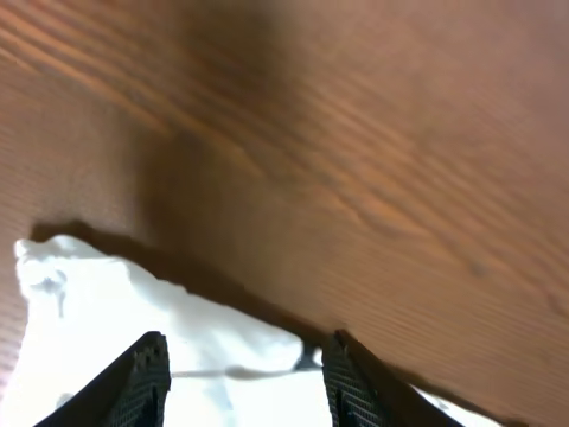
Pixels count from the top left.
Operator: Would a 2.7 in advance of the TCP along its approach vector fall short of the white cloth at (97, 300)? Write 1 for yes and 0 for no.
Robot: 1
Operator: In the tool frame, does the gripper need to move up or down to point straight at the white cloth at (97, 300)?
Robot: down
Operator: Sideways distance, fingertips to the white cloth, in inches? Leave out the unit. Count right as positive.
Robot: -3.1
